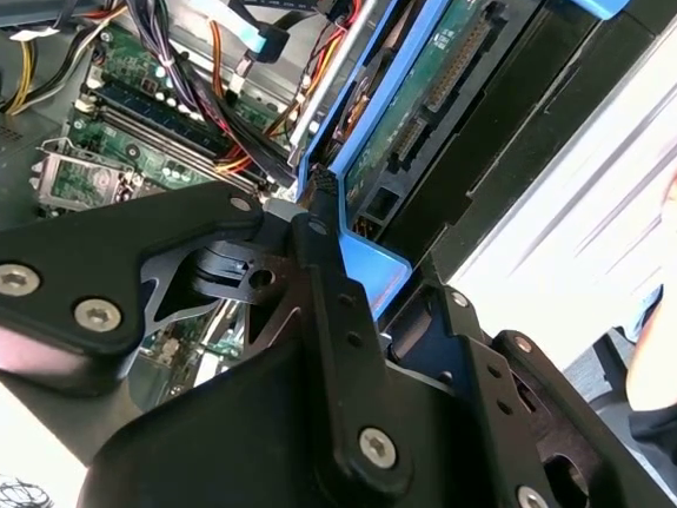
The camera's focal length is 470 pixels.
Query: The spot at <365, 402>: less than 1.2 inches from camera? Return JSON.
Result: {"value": false}
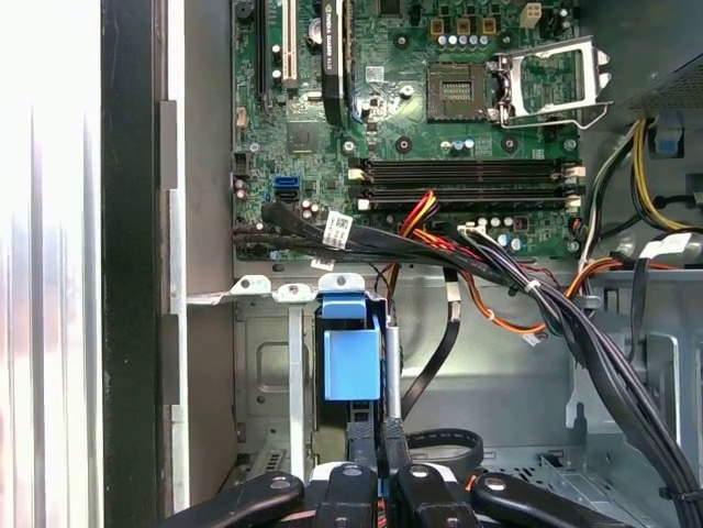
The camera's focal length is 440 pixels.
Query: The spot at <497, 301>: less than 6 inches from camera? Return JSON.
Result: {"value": false}
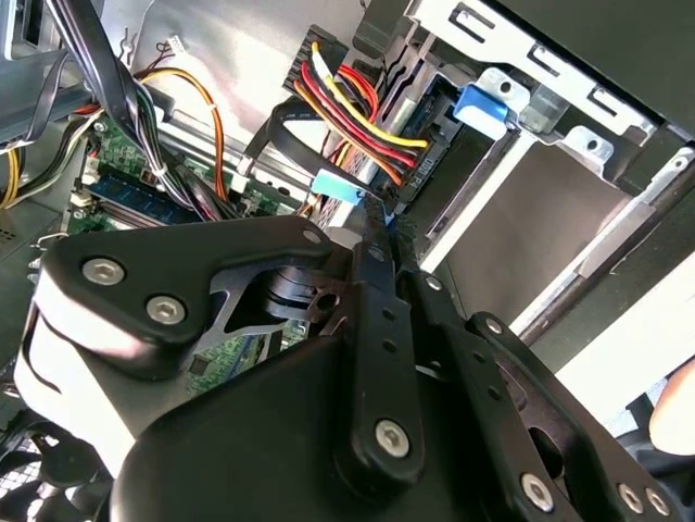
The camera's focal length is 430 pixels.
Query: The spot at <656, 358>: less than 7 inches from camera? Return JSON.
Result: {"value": false}
